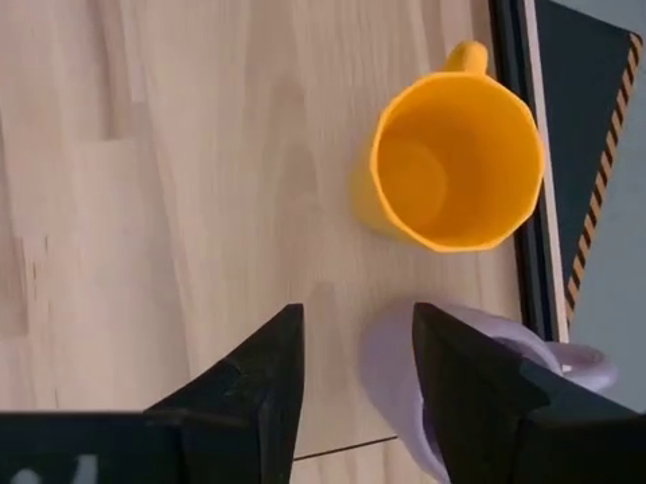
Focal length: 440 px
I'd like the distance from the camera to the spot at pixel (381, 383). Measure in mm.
257
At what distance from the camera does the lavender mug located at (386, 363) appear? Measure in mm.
254
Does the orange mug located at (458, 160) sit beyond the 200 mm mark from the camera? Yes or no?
Yes
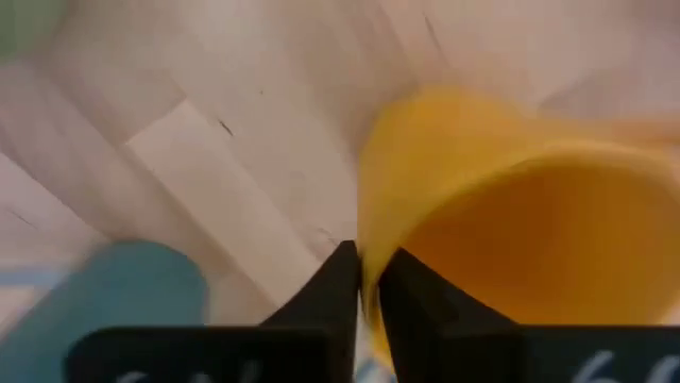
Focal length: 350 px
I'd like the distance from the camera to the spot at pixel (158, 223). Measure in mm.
183
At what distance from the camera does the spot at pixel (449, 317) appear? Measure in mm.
61
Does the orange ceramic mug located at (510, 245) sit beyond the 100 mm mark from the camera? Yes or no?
Yes
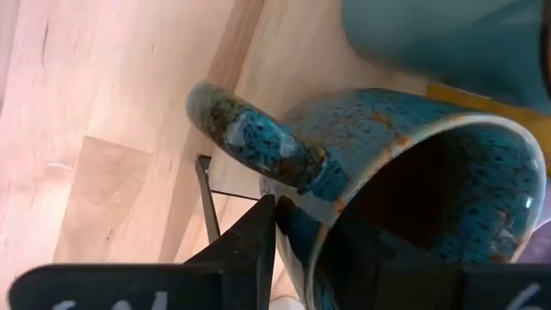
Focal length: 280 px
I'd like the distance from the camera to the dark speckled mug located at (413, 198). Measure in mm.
144
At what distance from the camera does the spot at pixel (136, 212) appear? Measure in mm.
228
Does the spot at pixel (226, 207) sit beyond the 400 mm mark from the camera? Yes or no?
No
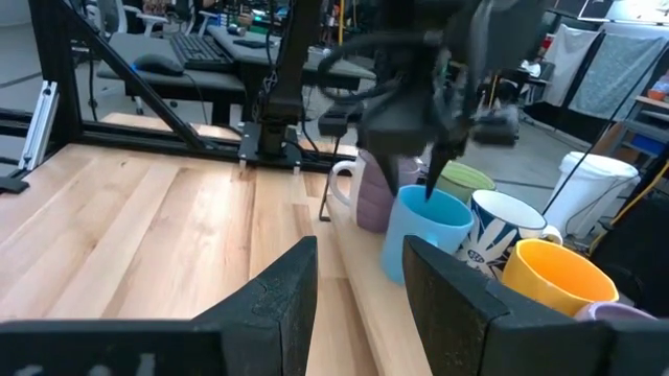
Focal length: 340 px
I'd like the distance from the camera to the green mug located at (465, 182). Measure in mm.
444
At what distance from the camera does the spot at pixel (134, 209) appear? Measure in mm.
486
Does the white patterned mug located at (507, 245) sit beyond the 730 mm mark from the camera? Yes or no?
No
